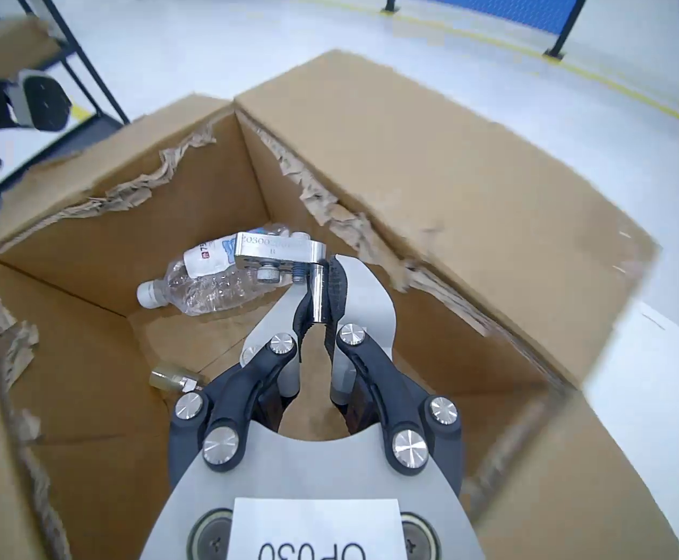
(1) What's the depth to the spot at pixel (482,112)? (Unit: centimetres)
Solution: 147.3 centimeters.
(2) What's the depth to the spot at pixel (163,124)? (Unit: centimetres)
Solution: 20.1 centimeters.
(3) What's the depth to the metal bracket at (280,251)? (Unit: centimetres)
Solution: 11.0 centimeters.
(4) What's the depth to the spot at pixel (87,293)? (Unit: centimetres)
Solution: 24.0 centimeters.
(5) What's the depth to the spot at pixel (224,459)? (Unit: centimetres)
Solution: 5.4 centimeters.
